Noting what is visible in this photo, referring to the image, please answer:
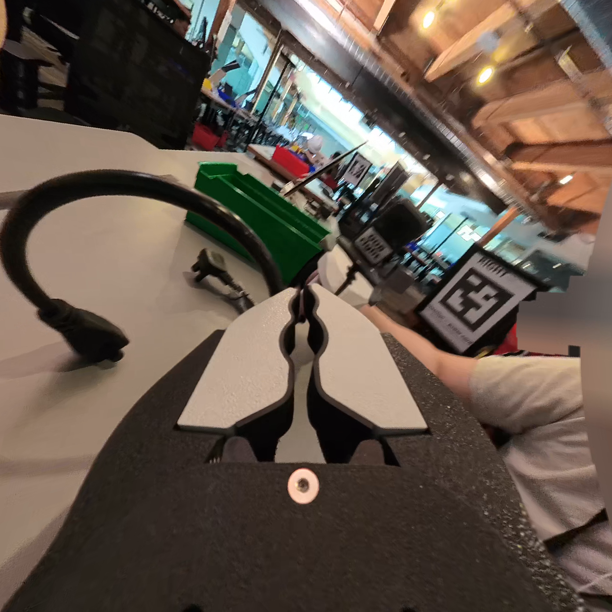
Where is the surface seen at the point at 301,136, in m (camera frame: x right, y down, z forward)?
(-0.082, -3.228, 4.883)

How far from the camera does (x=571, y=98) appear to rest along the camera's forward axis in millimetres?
3013

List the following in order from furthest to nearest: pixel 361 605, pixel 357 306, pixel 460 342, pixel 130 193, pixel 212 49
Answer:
1. pixel 212 49
2. pixel 460 342
3. pixel 357 306
4. pixel 130 193
5. pixel 361 605

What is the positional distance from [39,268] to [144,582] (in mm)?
304

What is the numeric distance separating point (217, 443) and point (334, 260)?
0.190m

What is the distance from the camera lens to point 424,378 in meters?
0.078

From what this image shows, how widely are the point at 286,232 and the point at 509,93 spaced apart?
5486 millimetres

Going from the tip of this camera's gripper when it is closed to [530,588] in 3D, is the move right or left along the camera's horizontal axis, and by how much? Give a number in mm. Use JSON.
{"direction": "right", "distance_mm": 35}

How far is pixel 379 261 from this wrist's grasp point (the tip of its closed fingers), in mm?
204

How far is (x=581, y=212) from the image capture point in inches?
191.89

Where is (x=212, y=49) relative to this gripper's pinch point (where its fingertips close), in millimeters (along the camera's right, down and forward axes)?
(-1524, -4175, 4040)

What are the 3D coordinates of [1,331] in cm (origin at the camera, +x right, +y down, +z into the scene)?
(-21.7, 1.8, 18.2)

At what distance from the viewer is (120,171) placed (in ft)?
0.307

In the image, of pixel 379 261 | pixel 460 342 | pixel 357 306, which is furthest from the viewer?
pixel 460 342

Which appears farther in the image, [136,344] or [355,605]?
[136,344]

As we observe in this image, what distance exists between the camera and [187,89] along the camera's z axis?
125.8cm

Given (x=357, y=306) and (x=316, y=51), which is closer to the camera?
(x=357, y=306)

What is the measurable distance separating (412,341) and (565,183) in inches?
259.32

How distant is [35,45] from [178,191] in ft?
16.340

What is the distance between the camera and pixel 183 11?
2107mm

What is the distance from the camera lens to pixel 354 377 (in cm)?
7.7

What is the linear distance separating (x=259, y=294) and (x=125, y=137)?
543mm

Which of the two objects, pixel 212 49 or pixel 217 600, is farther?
pixel 212 49

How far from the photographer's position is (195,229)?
0.466 m

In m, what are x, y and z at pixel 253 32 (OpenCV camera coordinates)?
(-0.997, -5.241, 4.912)

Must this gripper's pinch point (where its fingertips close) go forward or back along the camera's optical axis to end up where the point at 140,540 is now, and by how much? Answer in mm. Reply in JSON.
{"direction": "back", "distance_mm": 102}

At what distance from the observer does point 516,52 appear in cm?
314.4
